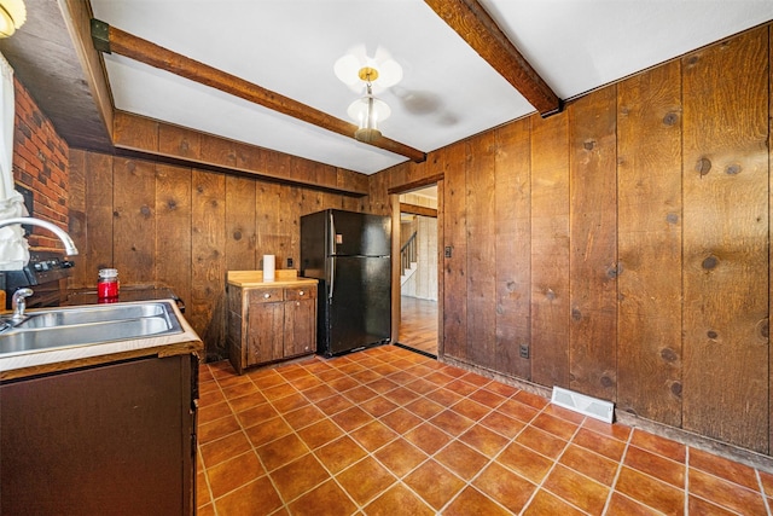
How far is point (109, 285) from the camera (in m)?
1.869
